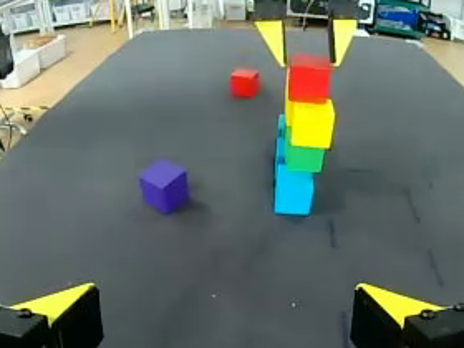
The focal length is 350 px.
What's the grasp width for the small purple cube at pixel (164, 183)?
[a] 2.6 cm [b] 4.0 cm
b
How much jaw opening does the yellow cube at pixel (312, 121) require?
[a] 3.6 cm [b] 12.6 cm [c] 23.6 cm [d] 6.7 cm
a
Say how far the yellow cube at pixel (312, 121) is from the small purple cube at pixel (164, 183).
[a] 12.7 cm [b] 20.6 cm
a
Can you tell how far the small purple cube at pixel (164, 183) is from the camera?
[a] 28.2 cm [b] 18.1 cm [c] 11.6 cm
a
